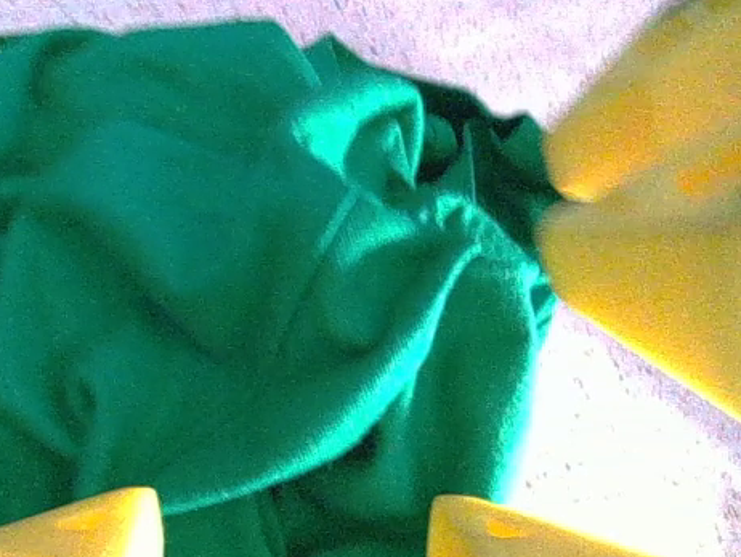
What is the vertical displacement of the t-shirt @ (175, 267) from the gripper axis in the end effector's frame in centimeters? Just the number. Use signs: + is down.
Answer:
-2.1
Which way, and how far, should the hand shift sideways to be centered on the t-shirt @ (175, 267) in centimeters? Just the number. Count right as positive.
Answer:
-2.4
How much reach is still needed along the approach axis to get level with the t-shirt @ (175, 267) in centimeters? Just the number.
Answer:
4.7
